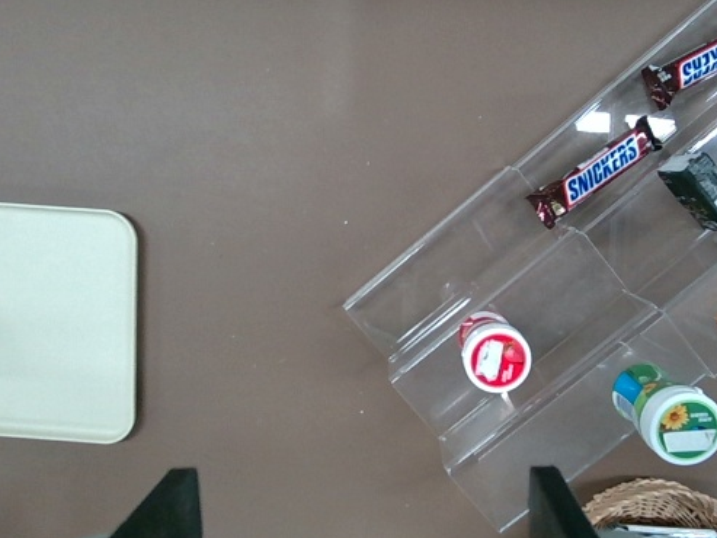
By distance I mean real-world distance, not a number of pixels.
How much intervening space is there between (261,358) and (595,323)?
352mm

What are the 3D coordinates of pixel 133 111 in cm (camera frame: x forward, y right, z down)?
(61.0, -22.7, -16.0)

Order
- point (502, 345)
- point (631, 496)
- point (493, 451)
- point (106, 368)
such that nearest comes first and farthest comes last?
1. point (502, 345)
2. point (493, 451)
3. point (631, 496)
4. point (106, 368)

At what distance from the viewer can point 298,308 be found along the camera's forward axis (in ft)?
2.010

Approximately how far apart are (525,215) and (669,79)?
0.177 metres

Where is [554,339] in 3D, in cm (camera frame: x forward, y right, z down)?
(58.5, 20.4, 7.4)

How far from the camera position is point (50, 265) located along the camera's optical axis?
2.088ft

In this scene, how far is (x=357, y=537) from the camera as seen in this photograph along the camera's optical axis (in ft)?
2.088

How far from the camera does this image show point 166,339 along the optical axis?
63.2cm

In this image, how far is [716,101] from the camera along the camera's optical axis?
537 mm

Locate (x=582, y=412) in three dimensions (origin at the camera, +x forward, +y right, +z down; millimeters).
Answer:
(494, 197, 127)

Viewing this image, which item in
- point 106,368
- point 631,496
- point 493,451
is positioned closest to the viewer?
point 493,451

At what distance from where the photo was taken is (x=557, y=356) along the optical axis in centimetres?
58.0

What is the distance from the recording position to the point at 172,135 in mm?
608

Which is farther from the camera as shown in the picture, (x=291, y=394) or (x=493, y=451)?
(x=291, y=394)

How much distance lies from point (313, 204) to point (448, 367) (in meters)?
0.216

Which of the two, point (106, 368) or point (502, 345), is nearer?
point (502, 345)

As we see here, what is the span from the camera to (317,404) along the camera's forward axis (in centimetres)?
62.2

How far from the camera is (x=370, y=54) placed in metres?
0.577

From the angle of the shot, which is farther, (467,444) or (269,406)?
(269,406)

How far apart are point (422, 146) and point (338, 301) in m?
0.182

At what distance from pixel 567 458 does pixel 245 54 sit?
49.9cm
